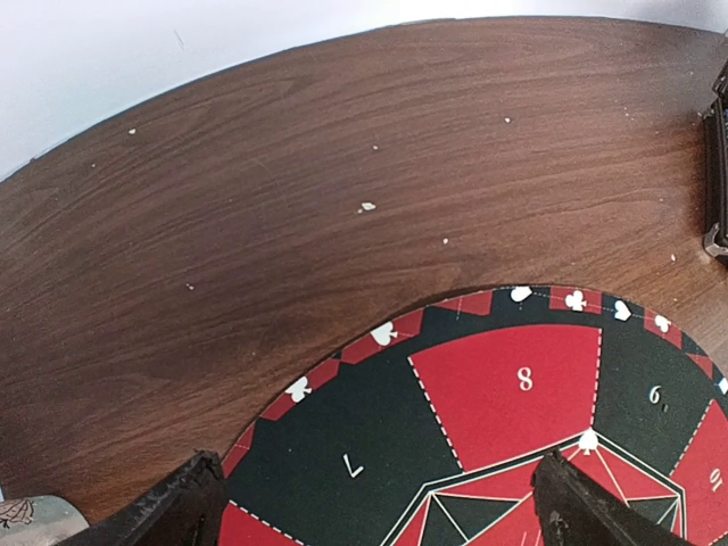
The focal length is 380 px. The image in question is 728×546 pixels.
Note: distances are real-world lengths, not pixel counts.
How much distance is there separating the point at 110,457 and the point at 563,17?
0.586 m

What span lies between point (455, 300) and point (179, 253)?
183mm

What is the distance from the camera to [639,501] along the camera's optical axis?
0.641 feet

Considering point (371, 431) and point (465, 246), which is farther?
point (465, 246)

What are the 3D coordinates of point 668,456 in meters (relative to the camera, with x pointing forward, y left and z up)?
(0.204, -0.215, -0.126)

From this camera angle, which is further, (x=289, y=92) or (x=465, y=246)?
(x=289, y=92)

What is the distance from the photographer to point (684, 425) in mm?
210

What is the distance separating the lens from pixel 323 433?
0.206 m

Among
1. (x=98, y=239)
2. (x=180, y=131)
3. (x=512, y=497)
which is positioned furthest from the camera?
(x=180, y=131)

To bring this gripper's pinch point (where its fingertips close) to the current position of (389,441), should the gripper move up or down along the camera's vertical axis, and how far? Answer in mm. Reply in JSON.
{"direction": "down", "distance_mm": 37}

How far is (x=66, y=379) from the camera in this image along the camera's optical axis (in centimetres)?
20.6

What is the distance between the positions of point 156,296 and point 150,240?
0.042m

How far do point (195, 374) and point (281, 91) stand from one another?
0.220 m

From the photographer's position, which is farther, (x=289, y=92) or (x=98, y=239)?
(x=289, y=92)

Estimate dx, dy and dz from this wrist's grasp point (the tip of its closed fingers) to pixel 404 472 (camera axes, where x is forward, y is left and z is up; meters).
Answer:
(0.108, -0.016, -0.055)

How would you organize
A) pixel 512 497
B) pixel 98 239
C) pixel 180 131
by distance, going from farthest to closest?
pixel 180 131 → pixel 98 239 → pixel 512 497

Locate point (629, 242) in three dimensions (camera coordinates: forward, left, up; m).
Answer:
(0.249, -0.197, 0.032)

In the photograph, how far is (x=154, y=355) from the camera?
21.5 cm

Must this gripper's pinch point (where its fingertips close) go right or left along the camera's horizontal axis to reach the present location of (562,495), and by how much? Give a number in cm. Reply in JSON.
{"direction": "right", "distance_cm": 4.4}

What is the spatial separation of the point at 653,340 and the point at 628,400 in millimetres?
50

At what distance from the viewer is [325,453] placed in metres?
0.203

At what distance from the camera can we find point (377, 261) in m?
0.237

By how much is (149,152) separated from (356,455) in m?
0.267

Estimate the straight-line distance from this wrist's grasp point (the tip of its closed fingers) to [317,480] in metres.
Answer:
0.125

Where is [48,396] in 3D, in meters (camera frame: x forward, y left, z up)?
(0.201, 0.239, -0.082)

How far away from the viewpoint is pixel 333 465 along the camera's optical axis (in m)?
0.201

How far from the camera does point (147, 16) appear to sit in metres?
0.207
